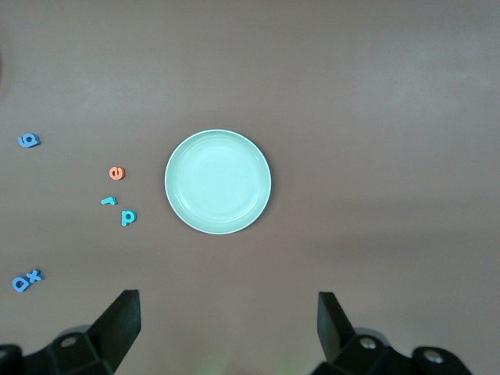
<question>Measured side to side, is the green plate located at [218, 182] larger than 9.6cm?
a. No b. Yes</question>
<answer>b.</answer>
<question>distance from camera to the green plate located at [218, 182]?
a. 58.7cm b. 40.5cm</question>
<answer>a.</answer>
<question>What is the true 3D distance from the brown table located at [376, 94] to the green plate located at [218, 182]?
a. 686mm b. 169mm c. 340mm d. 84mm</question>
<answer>c.</answer>
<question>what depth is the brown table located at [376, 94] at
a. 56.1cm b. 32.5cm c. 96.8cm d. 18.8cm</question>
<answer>a.</answer>
